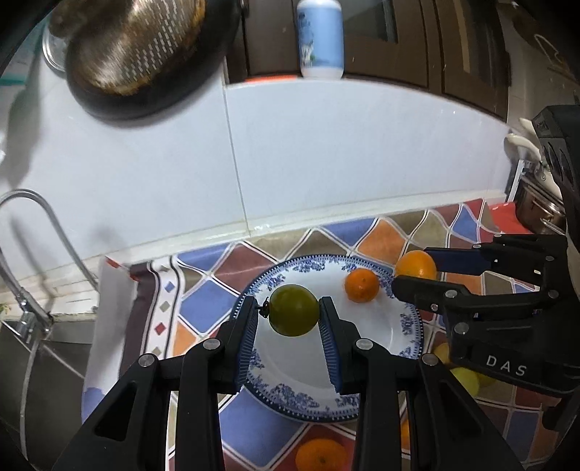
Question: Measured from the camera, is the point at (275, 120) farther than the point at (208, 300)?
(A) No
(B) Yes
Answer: A

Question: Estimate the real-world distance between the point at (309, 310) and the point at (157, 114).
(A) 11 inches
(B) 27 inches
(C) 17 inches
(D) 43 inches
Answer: A

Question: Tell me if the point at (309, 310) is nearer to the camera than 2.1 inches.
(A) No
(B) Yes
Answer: A

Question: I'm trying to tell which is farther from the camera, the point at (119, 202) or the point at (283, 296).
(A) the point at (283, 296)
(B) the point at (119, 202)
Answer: B

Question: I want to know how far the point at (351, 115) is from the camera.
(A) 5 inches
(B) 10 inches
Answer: B

